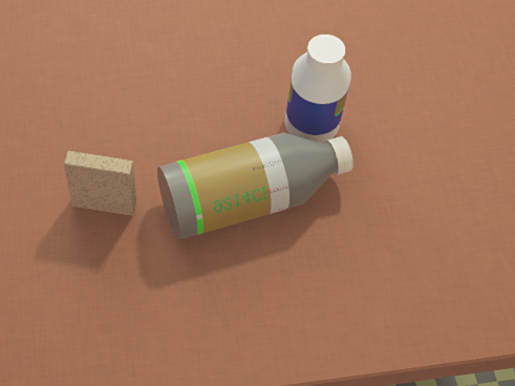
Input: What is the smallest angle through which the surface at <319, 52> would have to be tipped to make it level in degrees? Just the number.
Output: 1
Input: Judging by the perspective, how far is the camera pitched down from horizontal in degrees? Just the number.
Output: 58
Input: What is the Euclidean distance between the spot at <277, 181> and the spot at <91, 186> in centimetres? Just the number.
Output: 14.9
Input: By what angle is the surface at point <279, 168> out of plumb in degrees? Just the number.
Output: 66
